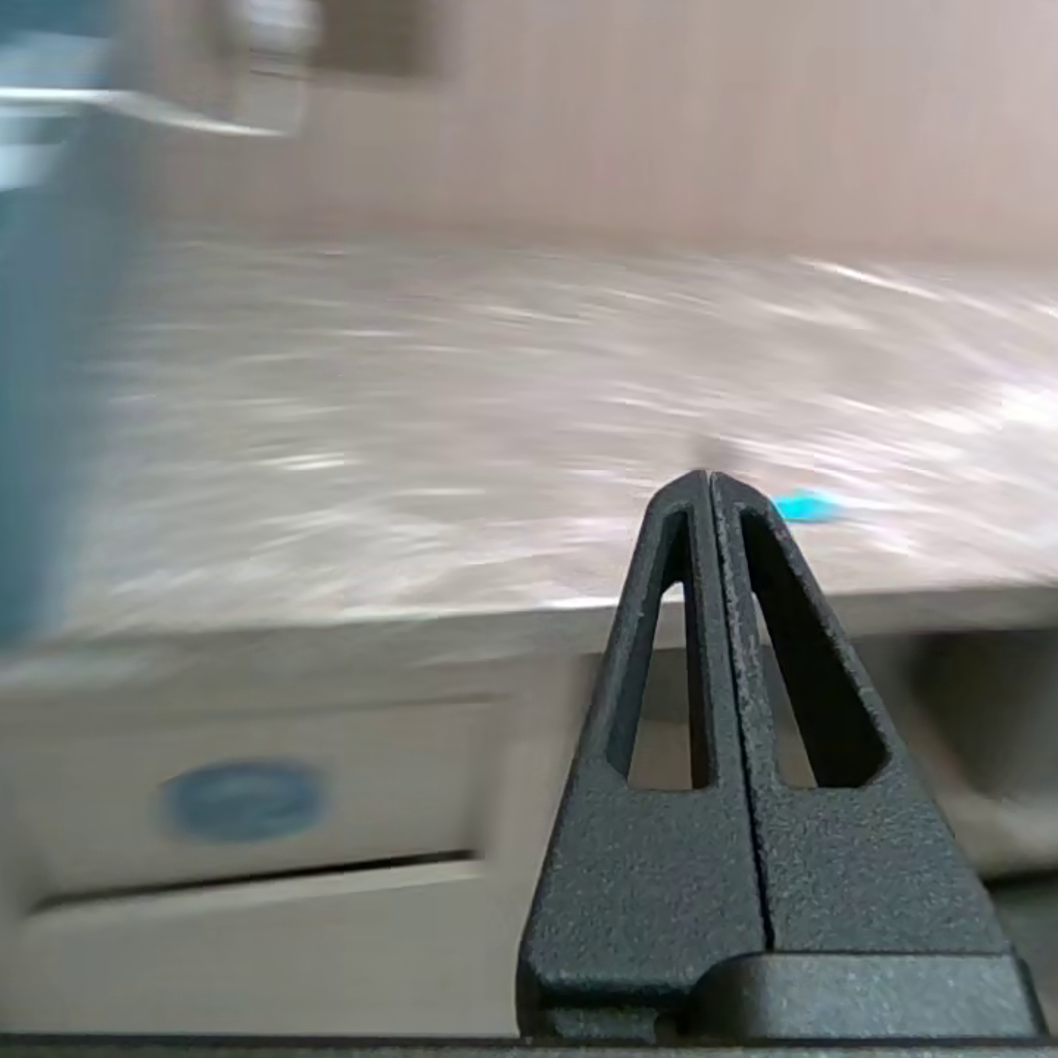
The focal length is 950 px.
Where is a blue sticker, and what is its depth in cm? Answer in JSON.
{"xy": [237, 798], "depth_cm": 61.9}
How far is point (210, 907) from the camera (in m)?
0.680
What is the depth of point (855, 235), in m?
0.997
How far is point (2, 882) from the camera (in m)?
0.606
